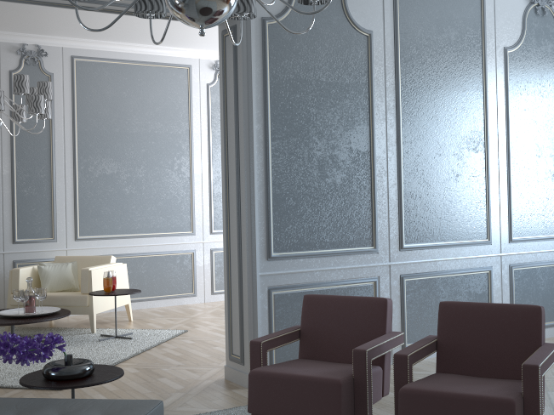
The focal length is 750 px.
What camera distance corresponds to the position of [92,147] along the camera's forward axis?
764cm

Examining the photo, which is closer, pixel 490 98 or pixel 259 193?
pixel 259 193

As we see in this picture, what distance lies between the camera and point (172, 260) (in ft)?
26.5

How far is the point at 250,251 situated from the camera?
4428mm

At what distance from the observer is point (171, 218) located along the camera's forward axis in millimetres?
8063

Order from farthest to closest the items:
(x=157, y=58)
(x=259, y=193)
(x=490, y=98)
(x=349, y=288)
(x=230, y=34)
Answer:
(x=157, y=58)
(x=490, y=98)
(x=349, y=288)
(x=259, y=193)
(x=230, y=34)

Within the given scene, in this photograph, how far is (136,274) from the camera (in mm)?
7869

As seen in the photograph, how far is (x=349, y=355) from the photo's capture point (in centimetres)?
354

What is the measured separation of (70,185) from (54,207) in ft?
0.87

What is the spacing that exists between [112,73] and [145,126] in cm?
63

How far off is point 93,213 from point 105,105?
1.11 meters

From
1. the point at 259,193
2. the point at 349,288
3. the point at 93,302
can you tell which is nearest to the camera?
the point at 259,193

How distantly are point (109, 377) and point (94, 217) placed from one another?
4.75 metres

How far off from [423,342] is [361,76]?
2.13 m

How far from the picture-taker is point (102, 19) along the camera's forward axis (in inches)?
265

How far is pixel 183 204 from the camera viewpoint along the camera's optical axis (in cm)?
813

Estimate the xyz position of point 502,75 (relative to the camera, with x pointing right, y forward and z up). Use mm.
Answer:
(1653, 5467, 970)

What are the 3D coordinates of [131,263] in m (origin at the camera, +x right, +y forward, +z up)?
(-1.50, 7.85, -0.57)

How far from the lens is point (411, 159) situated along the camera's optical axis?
5.03 metres

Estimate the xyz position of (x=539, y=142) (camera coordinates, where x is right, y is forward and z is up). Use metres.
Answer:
(1.99, 5.66, 0.49)

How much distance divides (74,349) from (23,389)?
1181mm

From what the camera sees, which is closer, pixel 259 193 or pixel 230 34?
pixel 230 34

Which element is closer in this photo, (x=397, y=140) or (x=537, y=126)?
(x=397, y=140)
